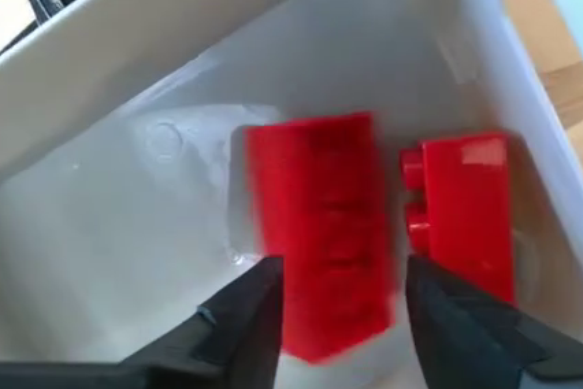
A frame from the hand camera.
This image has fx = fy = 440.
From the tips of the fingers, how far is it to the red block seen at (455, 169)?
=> around 3.6 cm
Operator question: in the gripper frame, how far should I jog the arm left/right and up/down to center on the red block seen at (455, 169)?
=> 2.5 cm to the right / 2.6 cm up
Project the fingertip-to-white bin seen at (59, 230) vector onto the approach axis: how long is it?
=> around 5.1 cm
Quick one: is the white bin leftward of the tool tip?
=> yes
